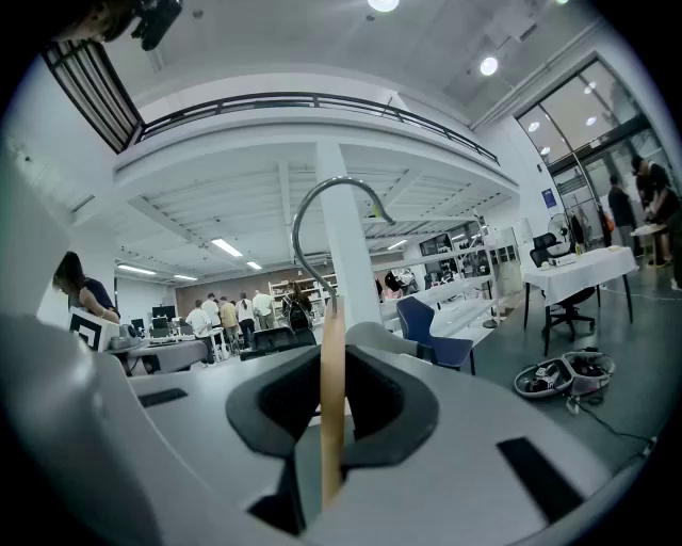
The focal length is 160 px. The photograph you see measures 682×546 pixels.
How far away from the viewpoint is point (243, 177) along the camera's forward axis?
1.695 m

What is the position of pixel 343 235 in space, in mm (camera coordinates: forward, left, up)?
(1157, -35, 250)

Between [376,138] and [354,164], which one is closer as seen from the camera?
[376,138]

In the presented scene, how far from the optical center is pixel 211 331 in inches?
128.83

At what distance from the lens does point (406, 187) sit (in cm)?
235.9

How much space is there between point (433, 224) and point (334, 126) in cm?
164.3

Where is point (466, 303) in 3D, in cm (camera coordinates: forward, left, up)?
(208.0, -196.4, -52.4)

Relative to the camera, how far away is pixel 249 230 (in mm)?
3198

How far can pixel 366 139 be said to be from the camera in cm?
138.2

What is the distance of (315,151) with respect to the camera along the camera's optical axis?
128.1 cm

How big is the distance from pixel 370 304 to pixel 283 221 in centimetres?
273.9

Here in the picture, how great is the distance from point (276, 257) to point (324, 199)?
3.431 metres

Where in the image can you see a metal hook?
[295,226]

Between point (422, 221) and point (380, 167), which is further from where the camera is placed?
point (380, 167)

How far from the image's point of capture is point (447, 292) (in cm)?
155.1

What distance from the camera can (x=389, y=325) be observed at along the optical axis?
2.474 m

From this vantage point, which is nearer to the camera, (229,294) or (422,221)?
(422,221)

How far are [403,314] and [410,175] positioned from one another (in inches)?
86.00
